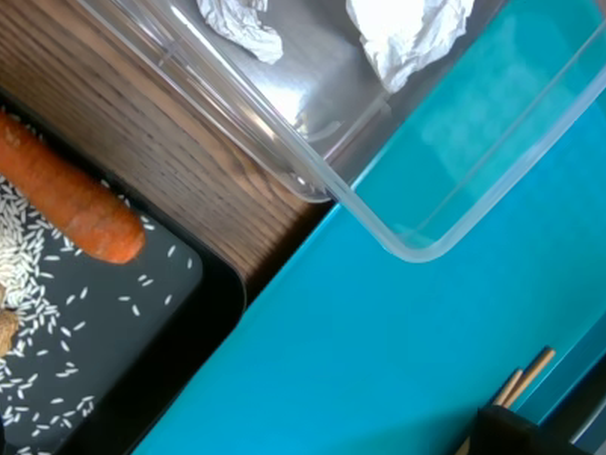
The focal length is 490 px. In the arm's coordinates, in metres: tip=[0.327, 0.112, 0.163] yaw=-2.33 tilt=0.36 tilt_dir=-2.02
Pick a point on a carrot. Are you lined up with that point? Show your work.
Carrot: pixel (76, 203)
Going straight down, the gripper lands at: (128, 221)
Error right in the image ≈ -0.022 m
Error up in the image ≈ 0.010 m
Image right, in the arm's axes = (cos(yaw), sin(yaw)) = (cos(-2.33), sin(-2.33)) = (-0.688, -0.725)
Image up, in the arm's axes = (-sin(yaw), cos(yaw)) = (0.725, -0.688)
Move = error right · image right + error up · image up = -0.022 · (-0.688, -0.725) + 0.010 · (0.725, -0.688) = (0.022, 0.009) m
New position = tip + move = (0.327, 0.112) + (0.022, 0.009) = (0.349, 0.121) m
Distance to move = √(0.022² + 0.009²) = 0.024 m
Lined up (within 0.02 m)? 0.024 ≥ 0.02, so no
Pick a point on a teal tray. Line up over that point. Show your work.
Teal tray: pixel (307, 431)
Going straight down, the gripper lands at: (128, 221)
Error right in the image ≈ 0.115 m
Error up in the image ≈ -0.171 m
Image right, in the arm's axes = (cos(yaw), sin(yaw)) = (cos(-2.33), sin(-2.33)) = (-0.688, -0.725)
Image up, in the arm's axes = (-sin(yaw), cos(yaw)) = (0.725, -0.688)
Move = error right · image right + error up · image up = 0.115 · (-0.688, -0.725) + (-0.171) · (0.725, -0.688) = (-0.203, 0.034) m
New position = tip + move = (0.327, 0.112) + (-0.203, 0.034) = (0.124, 0.146) m
Distance to move = √((-0.203)² + 0.034²) = 0.206 m
Lined up already (within 0.02 m)? 0.206 ≥ 0.02, so no
